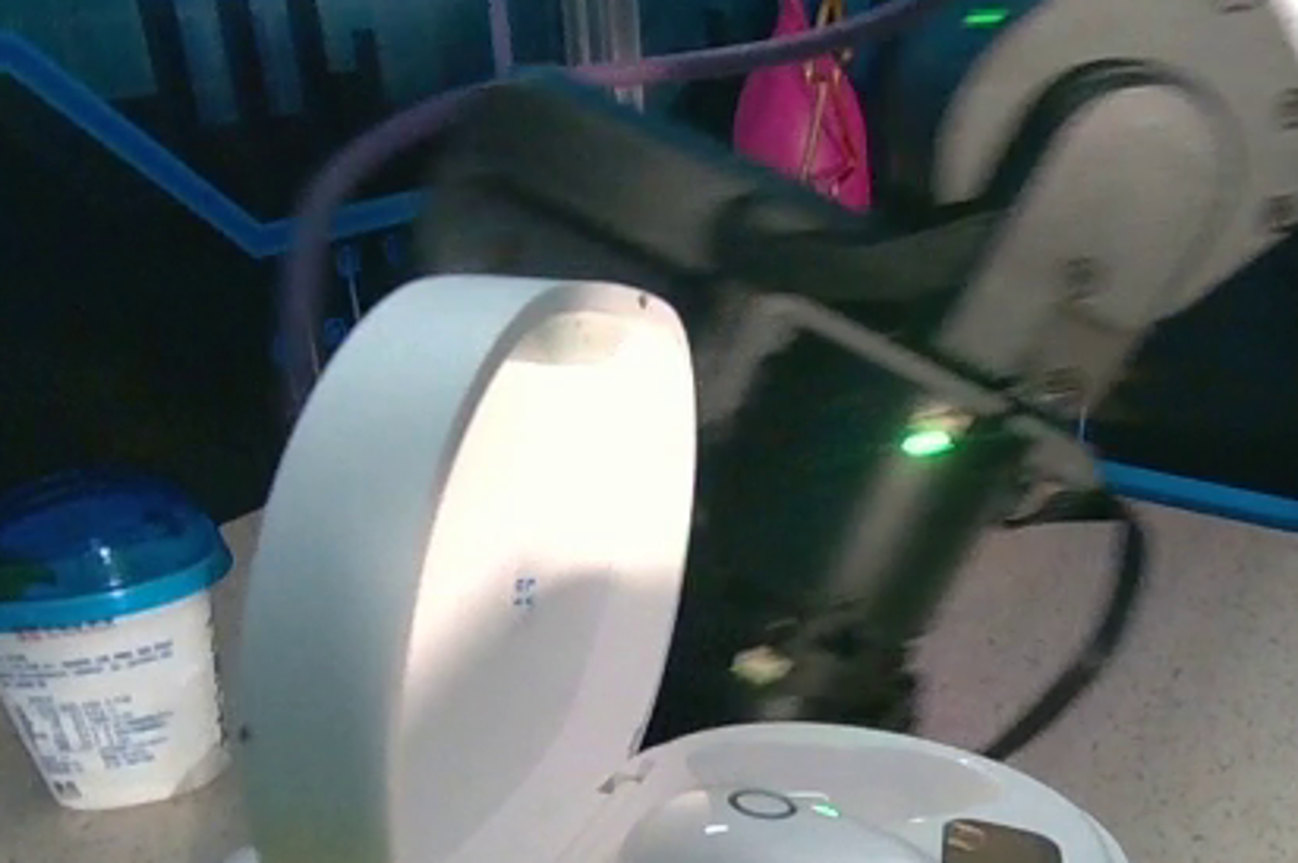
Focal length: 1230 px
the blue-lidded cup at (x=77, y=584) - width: 8.9 cm
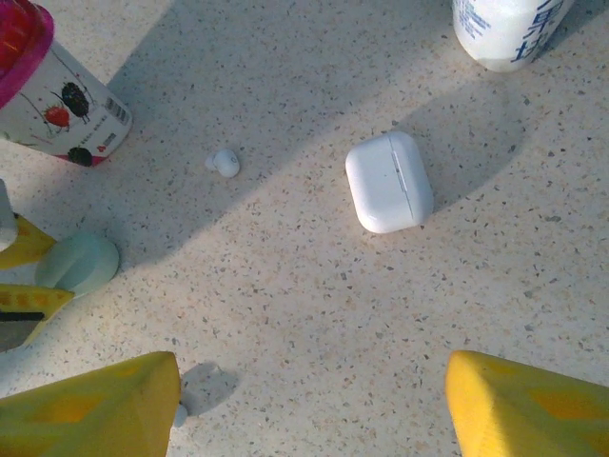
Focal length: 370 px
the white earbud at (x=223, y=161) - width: 2.3 cm
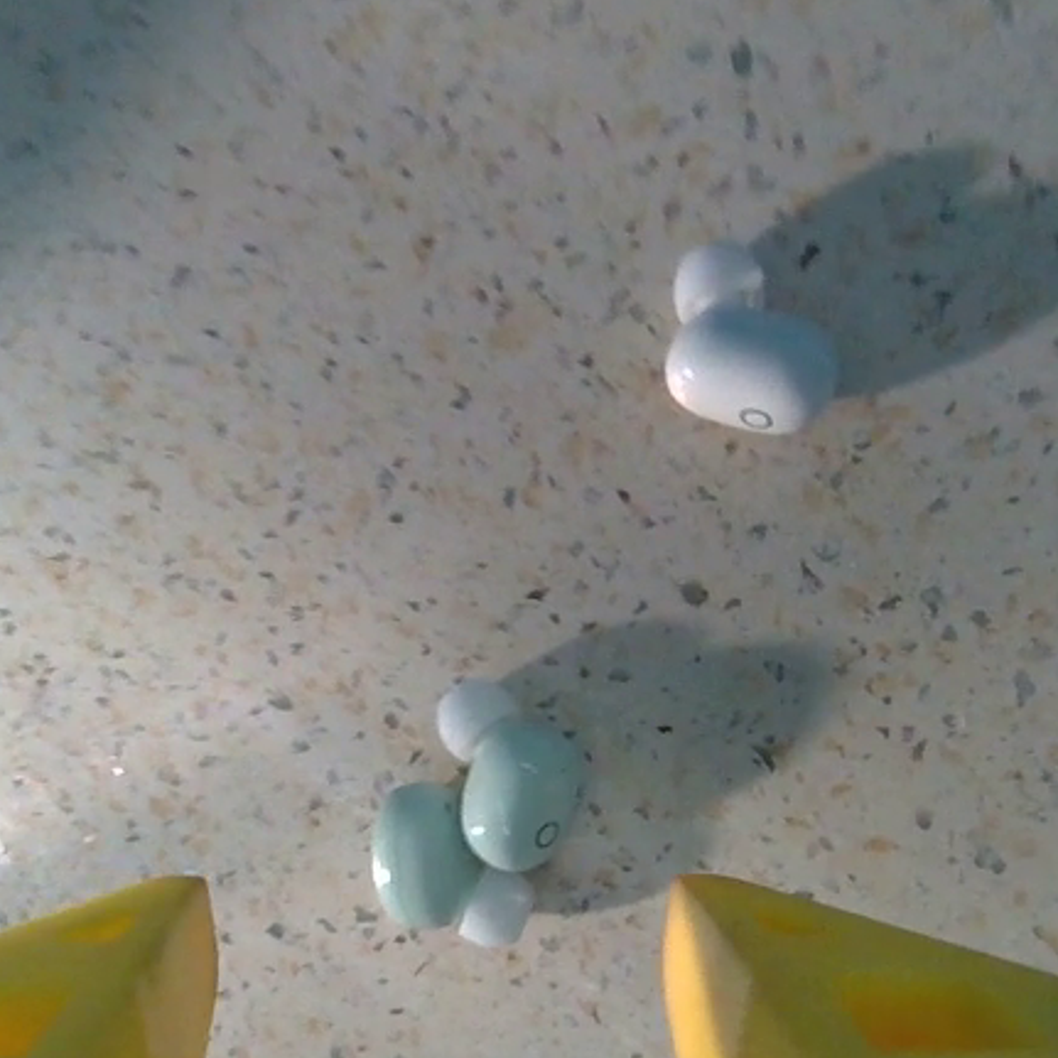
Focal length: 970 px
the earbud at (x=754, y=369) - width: 1.9 cm
